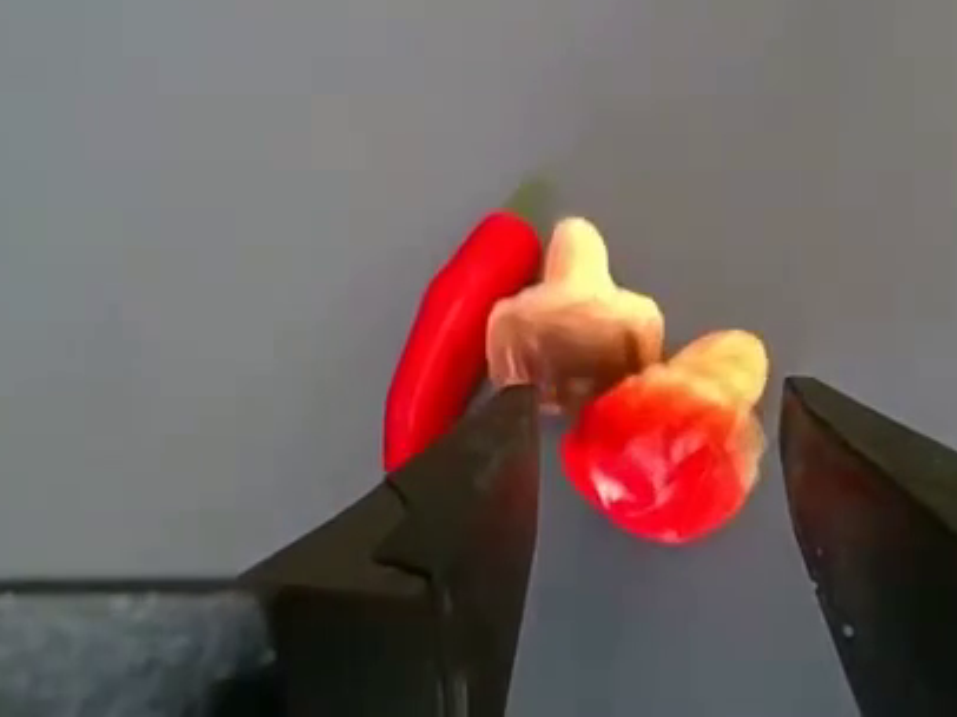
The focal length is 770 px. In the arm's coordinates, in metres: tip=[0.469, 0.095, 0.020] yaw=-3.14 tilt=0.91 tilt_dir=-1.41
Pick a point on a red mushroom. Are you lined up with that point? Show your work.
Red mushroom: at (661, 446)
Spot straight below the gripper: (649, 420)
Error right in the image ≈ 0.001 m
Error up in the image ≈ -0.004 m
Image right, in the arm's axes = (cos(yaw), sin(yaw)) = (cos(-3.14), sin(-3.14)) = (-1.000, -0.002)
Image up, in the arm's axes = (-sin(yaw), cos(yaw)) = (0.002, -1.000)
Move = error right × image right + error up × image up = 0.001 × (-1.000, -0.002) + (-0.004) × (0.002, -1.000) = (-0.001, 0.004) m
New position = tip + move = (0.469, 0.095) + (-0.001, 0.004) = (0.468, 0.099) m
Length of the move = √((-0.001)² + 0.004²) = 0.004 m
Lined up (within 0.02 m)? 0.004 < 0.02, so yes
